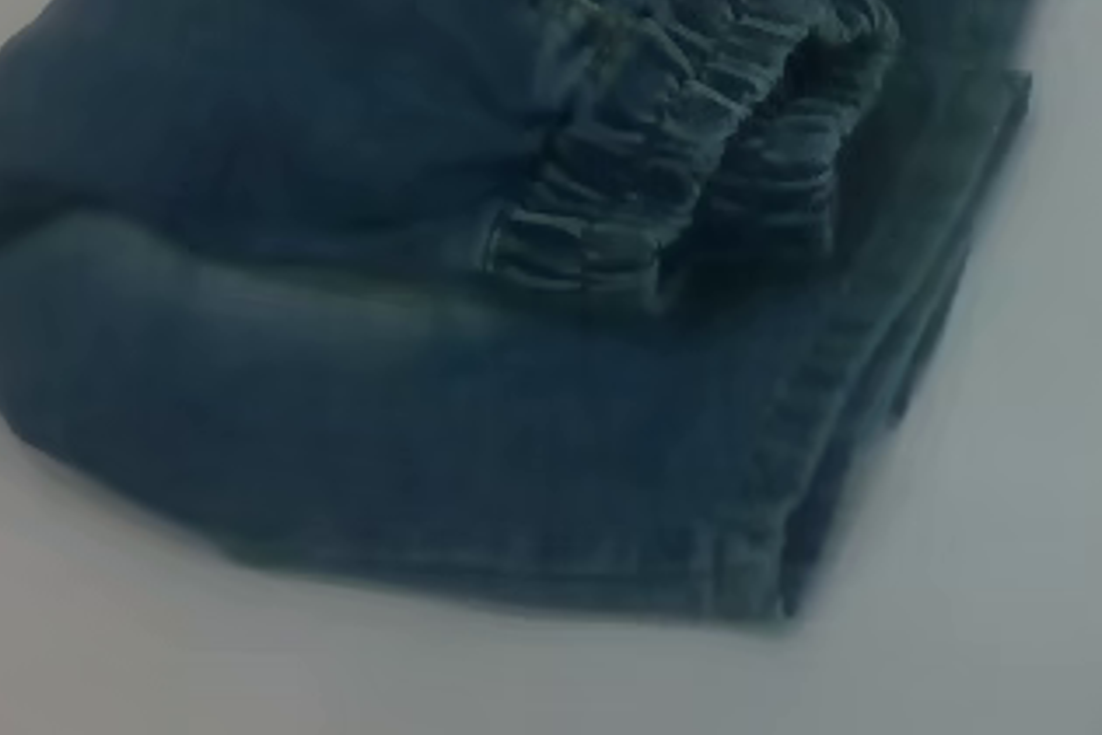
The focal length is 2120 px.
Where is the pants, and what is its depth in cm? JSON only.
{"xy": [407, 204], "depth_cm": 52.9}
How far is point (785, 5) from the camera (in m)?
0.537
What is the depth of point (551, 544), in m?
0.500
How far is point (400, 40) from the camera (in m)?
0.540
